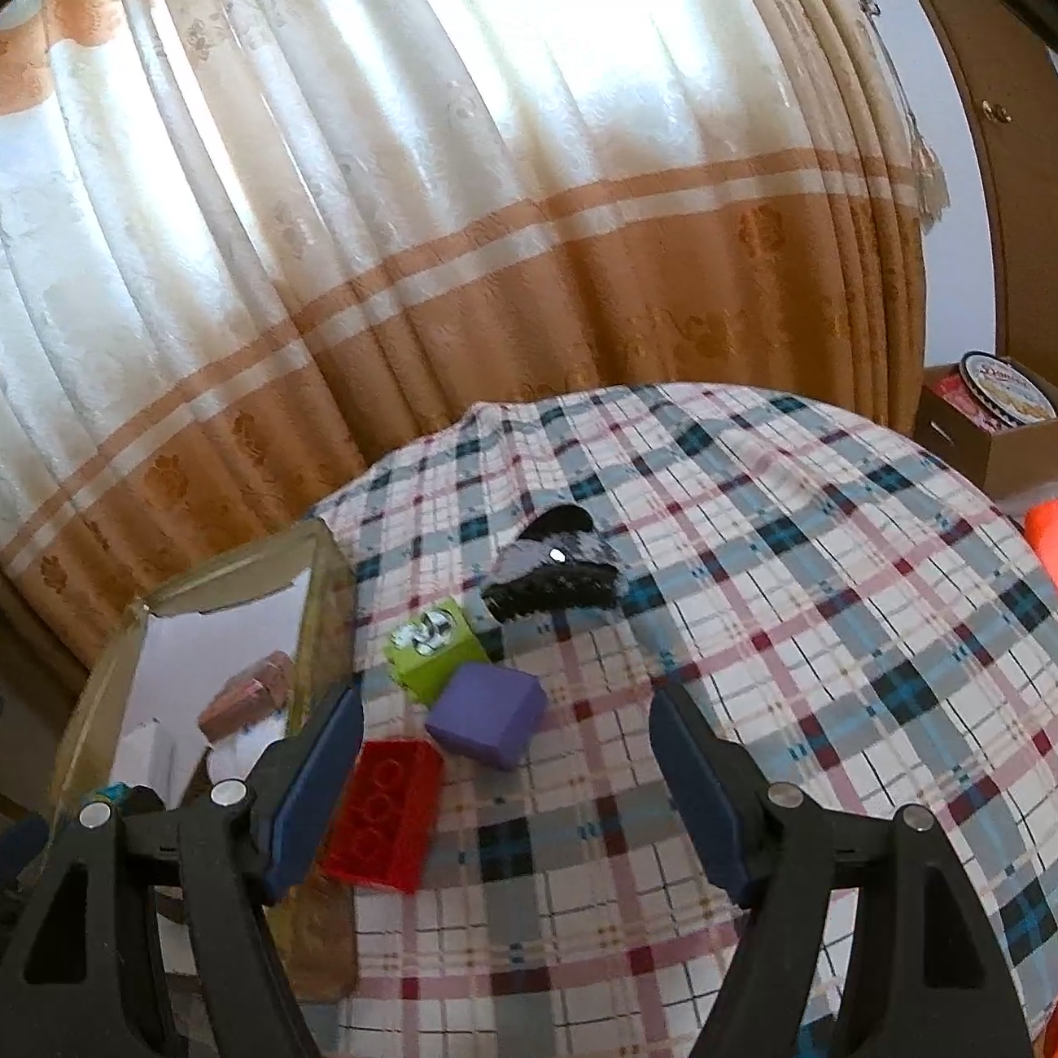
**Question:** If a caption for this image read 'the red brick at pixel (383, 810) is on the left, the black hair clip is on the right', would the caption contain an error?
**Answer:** No

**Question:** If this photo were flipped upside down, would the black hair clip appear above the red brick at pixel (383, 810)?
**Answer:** No

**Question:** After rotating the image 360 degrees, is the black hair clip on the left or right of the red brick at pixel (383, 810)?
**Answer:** Right

